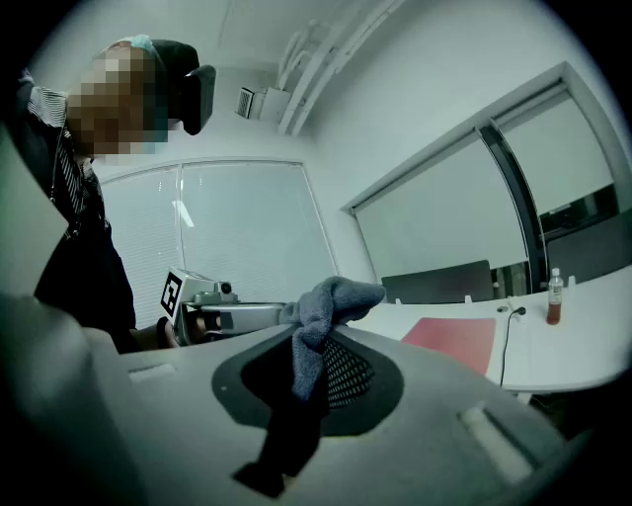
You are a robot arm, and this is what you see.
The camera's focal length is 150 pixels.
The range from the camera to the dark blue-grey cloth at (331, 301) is 4 inches.
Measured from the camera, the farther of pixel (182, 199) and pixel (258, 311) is pixel (182, 199).
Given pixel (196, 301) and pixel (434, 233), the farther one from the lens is pixel (434, 233).
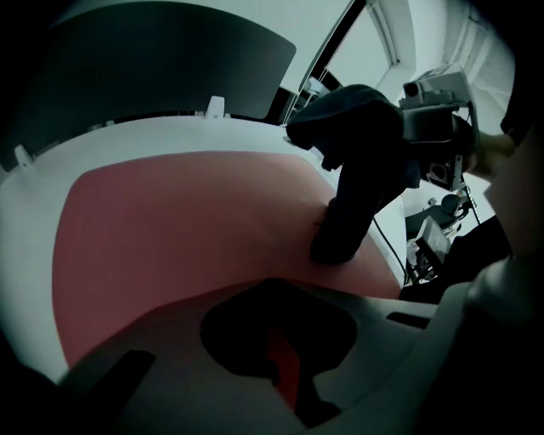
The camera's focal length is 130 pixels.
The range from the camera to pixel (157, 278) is 3 inches.
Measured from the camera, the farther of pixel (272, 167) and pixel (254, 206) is pixel (272, 167).
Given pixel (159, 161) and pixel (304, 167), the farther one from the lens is pixel (304, 167).
